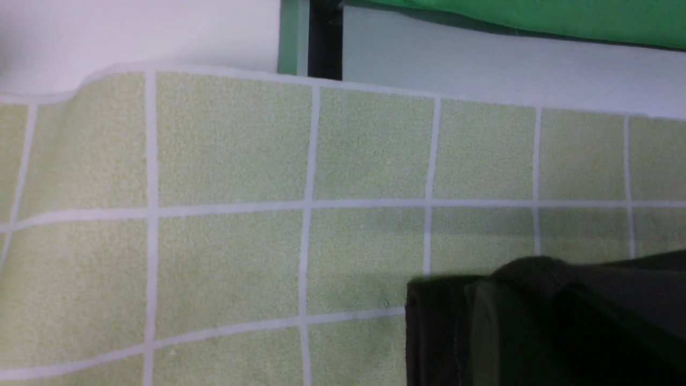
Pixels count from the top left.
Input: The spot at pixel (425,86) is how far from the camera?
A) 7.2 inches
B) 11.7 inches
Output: A
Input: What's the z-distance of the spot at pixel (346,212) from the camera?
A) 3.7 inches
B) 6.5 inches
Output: B
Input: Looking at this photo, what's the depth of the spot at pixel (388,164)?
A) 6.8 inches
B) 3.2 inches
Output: A
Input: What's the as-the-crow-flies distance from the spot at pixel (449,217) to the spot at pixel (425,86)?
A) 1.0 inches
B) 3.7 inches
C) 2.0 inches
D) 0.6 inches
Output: C
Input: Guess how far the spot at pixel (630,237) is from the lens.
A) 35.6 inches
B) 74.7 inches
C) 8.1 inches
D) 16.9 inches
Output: C
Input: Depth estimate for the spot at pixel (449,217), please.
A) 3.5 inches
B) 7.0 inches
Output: B
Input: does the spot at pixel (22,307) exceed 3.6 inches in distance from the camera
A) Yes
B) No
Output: A
